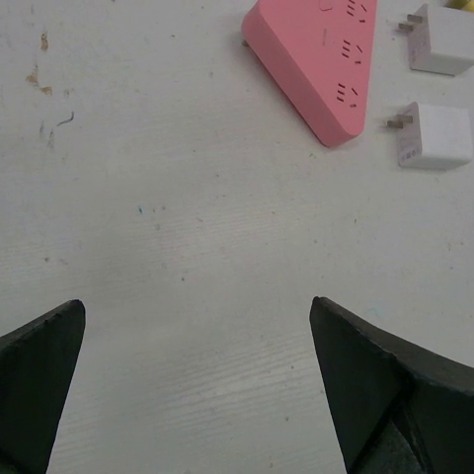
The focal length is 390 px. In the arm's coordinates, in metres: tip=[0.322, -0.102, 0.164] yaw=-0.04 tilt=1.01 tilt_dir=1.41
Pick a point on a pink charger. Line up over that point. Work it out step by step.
Pink charger: pixel (313, 43)
Spot straight below the gripper: (167, 302)
Offset right in the picture ~ 0.110 m
Offset up in the picture ~ 0.208 m
Picture right, in the arm's axes = (cos(yaw), sin(yaw)) = (cos(-0.04), sin(-0.04)) = (0.999, -0.040)
Picture up, in the arm's axes = (-sin(yaw), cos(yaw)) = (0.040, 0.999)
Move = offset right * picture right + offset up * picture up = 0.110 * (0.999, -0.040) + 0.208 * (0.040, 0.999) = (0.118, 0.203) m
Target = tip + move = (0.322, -0.102) + (0.118, 0.203) = (0.440, 0.101) m
Distance to move = sqrt(0.118**2 + 0.203**2) = 0.235 m
Already lined up (within 0.02 m)? 0.235 >= 0.02, so no
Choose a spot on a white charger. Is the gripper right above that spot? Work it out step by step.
White charger: pixel (434, 132)
Spot straight below the gripper: (167, 302)
Offset right in the picture ~ 0.228 m
Offset up in the picture ~ 0.148 m
Picture right, in the arm's axes = (cos(yaw), sin(yaw)) = (cos(-0.04), sin(-0.04)) = (0.999, -0.040)
Picture up, in the arm's axes = (-sin(yaw), cos(yaw)) = (0.040, 0.999)
Move = offset right * picture right + offset up * picture up = 0.228 * (0.999, -0.040) + 0.148 * (0.040, 0.999) = (0.234, 0.139) m
Target = tip + move = (0.322, -0.102) + (0.234, 0.139) = (0.556, 0.037) m
Distance to move = sqrt(0.234**2 + 0.139**2) = 0.272 m
Lined up (within 0.02 m)? 0.272 >= 0.02, so no
